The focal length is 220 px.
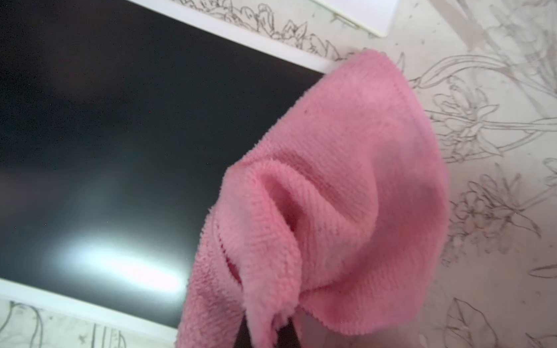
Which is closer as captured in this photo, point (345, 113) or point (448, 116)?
point (345, 113)

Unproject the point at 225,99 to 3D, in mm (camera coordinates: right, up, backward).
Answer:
(-28, 37, -117)

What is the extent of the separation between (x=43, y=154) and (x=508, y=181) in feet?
0.836

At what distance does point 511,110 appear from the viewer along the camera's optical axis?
0.144 m

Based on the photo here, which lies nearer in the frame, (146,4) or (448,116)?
(146,4)

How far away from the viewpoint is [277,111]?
12.1 centimetres

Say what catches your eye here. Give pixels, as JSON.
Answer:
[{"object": "pink cloth", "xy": [349, 188]}]

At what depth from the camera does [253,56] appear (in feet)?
0.394

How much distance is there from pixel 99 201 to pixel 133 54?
0.072m

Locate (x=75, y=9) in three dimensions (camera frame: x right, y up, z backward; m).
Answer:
(-0.102, 0.077, -0.108)

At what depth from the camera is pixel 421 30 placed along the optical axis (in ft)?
0.449

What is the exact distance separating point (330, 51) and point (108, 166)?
13.0cm

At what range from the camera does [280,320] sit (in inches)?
2.86

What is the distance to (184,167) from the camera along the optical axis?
0.370 ft

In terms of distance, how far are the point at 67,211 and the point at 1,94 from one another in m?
0.061

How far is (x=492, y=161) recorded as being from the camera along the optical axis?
0.461 feet

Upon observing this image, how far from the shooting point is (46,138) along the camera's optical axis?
10.3cm
